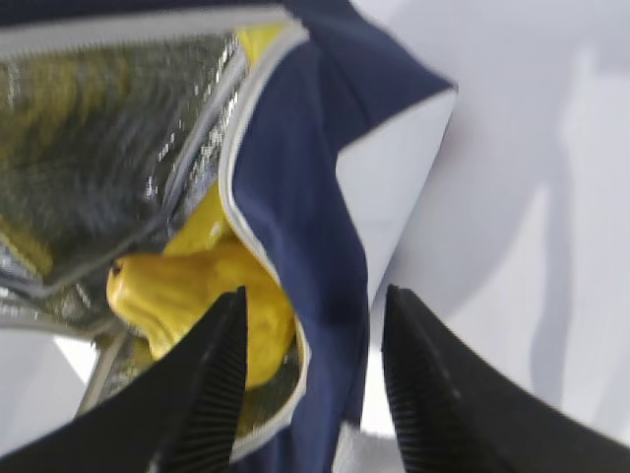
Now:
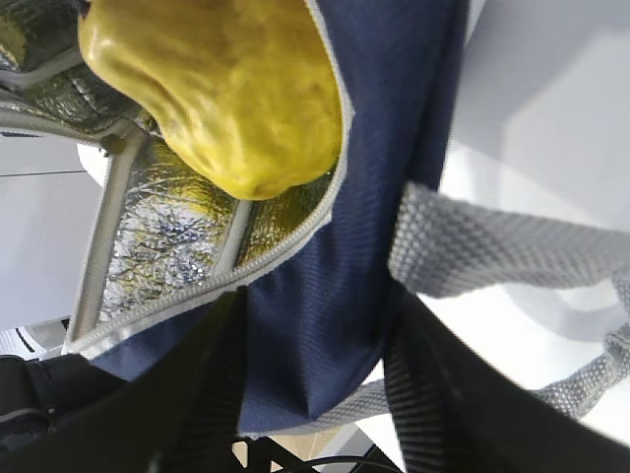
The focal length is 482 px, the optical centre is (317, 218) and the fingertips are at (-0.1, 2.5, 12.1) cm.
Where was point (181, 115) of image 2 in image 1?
[168, 337]
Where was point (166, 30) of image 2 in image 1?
[169, 285]
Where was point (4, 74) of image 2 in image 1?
[30, 287]
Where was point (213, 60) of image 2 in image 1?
[197, 304]
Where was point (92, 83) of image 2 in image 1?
[91, 287]
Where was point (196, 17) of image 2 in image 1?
[190, 277]
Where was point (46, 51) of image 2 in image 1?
[64, 266]
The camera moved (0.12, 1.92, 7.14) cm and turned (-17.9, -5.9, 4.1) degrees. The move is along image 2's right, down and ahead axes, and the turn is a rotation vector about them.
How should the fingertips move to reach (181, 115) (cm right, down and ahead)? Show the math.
Match in image 1: (168, 337)
Lens distortion: small
With the camera's turn undone = (168, 337) rotated by (17.9, 5.9, -4.1) degrees = (228, 191)
Shift in y = 191 - 115 = 76 px
Pixels from centre = 191 - 218 = -27 px
Depth = (focal length × move down - pixels from centre × move ahead) / shift = (482 × 1.92 - (-27) × 7.14) / 76 = (925.44 - (-192.78)) / 76 = 1118.22 / 76 = 14.7 cm
Right of the camera = (x - centre x) × depth / focal length = (181 - 317) × 14.7 / 482 = -4.1 cm
Down from the camera = (y - centre y) × depth / focal length = (115 - 218) × 14.7 / 482 = -3.1 cm
Offset = (right, down, depth) - fingertips = (-4.1, -3.1, 14.7) - (-0.1, 2.5, 12.1) = (-4.0, -5.6, 2.6) cm
If I closed now, would that point be between the fingertips? no
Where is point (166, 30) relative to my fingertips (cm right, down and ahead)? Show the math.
Match in image 1: (169, 285)
Lens distortion: small
With the camera's turn undone = (169, 285) rotated by (17.9, 5.9, -4.1) degrees = (221, 142)
Shift in y = 142 - 30 = 112 px
Pixels from centre = 142 - 218 = -76 px
Depth = (focal length × move down - pixels from centre × move ahead) / shift = (482 × 1.92 - (-76) × 7.14) / 112 = (925.44 - (-542.64)) / 112 = 1468.08 / 112 = 13.1 cm
Right of the camera = (x - centre x) × depth / focal length = (166 - 317) × 13.1 / 482 = -4.1 cm
Down from the camera = (y - centre y) × depth / focal length = (30 - 218) × 13.1 / 482 = -5.1 cm
Offset = (right, down, depth) - fingertips = (-4.1, -5.1, 13.1) - (-0.1, 2.5, 12.1) = (-4.0, -7.6, 1.0) cm
If I closed now, would that point be between the fingertips? no
